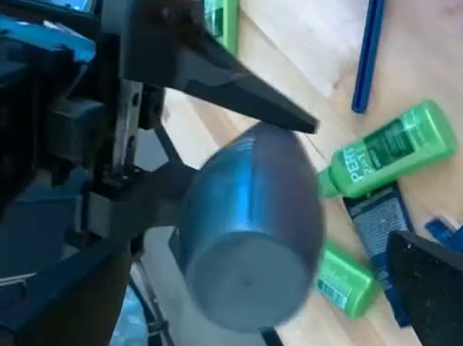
the green tube near x=414, y=142 distance (gripper tips) (cm): 16.7
